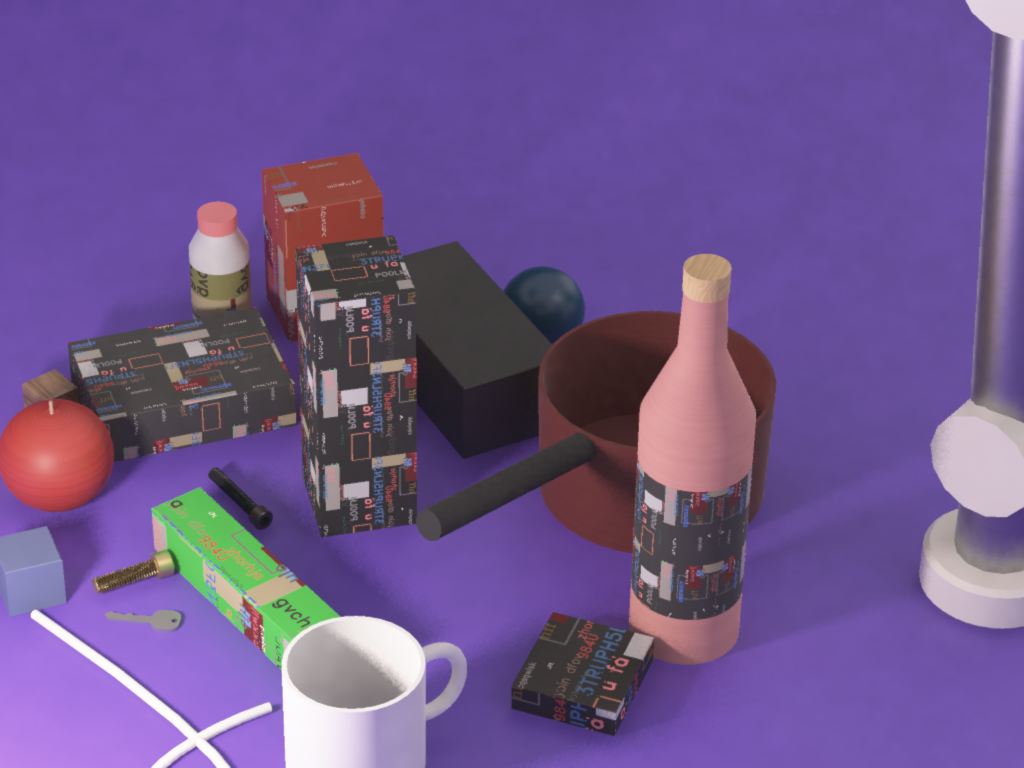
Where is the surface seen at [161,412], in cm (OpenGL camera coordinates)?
(-25.7, -2.1, -220.1)

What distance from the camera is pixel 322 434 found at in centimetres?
209.1

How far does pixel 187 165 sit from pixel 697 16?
0.518 m

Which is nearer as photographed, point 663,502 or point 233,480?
point 663,502

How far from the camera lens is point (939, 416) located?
2.274 meters

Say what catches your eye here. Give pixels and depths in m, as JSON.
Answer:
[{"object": "bottle", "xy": [219, 263], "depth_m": 2.295}]

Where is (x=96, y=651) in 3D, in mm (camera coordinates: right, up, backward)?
(-283, -182, -2045)

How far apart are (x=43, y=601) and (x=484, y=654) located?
30.8 centimetres

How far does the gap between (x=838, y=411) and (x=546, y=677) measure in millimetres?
398

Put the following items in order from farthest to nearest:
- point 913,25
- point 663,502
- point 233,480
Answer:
1. point 913,25
2. point 233,480
3. point 663,502

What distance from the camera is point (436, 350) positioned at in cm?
222.0

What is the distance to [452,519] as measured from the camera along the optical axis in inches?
77.91

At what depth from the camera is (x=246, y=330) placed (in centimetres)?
227.9

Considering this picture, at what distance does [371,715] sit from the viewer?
73.94 inches

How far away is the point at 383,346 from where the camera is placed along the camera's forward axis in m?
2.059

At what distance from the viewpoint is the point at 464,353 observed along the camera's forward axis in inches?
87.31

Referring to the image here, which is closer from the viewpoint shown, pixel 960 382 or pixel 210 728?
pixel 210 728

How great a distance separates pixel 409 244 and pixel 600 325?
29.4cm
